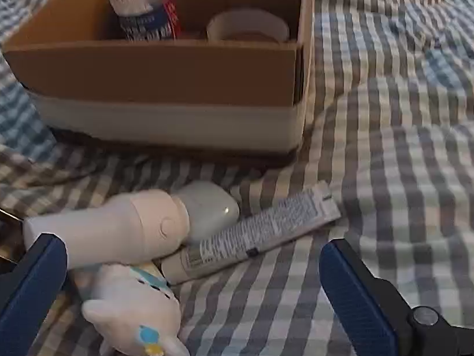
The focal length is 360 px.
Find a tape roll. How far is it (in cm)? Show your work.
Pixel: (246, 25)
Edge pixels: (208, 24), (288, 26)
Apparent size = √((288 - 208)² + (26 - 24)²) = 80 px
Physical size ≈ 7.9 cm
Depth = focal length · physical size / apparent size = 360 · 7.9 / 80 = 35.5 cm
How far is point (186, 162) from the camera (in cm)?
27.7
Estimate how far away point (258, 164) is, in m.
0.257
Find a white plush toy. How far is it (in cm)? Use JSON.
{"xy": [136, 309], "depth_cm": 14.9}
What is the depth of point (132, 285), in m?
0.163
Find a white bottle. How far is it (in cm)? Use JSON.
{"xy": [125, 227], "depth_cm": 19.7}
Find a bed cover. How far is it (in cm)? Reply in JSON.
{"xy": [454, 188], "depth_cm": 16.1}
